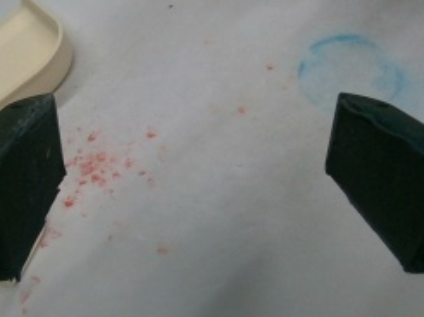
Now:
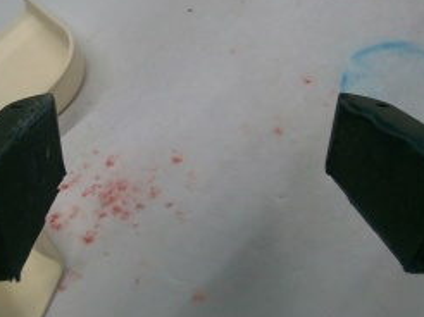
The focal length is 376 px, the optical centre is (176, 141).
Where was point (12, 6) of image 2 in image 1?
[9, 1]
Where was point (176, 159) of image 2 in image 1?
[150, 134]
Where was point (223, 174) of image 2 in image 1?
[191, 147]
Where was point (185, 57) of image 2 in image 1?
[163, 47]
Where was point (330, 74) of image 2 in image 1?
[289, 62]
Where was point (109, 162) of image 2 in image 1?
[90, 137]
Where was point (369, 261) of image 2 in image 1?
[312, 217]
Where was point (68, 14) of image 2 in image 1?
[59, 9]
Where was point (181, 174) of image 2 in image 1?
[154, 147]
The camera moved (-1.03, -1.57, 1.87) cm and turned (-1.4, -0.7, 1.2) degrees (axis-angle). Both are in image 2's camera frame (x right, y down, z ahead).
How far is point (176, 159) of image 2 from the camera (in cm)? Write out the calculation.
In image 1: (150, 134)
Lens distortion: small
With the camera's turn undone = (150, 134) rotated by (1.4, 0.7, -1.2) degrees = (154, 125)
Disparity in y = 125 - 159 = -34 px
Pixels from centre = 125 - 141 = -16 px
Depth = (focal length * move down - pixels from centre * move ahead) / disparity = (376 * (-1.57) - (-16) * 1.87) / (-34) = (-590.32 - (-29.92)) / (-34) = -560.4 / (-34) = 16.5 cm
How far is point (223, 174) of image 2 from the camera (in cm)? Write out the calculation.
In image 1: (191, 147)
Lens distortion: small
With the camera's turn undone = (191, 147) rotated by (1.4, 0.7, -1.2) degrees = (196, 137)
Disparity in y = 137 - 174 = -37 px
Pixels from centre = 137 - 141 = -4 px
Depth = (focal length * move down - pixels from centre * move ahead) / disparity = (376 * (-1.57) - (-4) * 1.87) / (-37) = (-590.32 - (-7.48)) / (-37) = -582.84 / (-37) = 15.8 cm
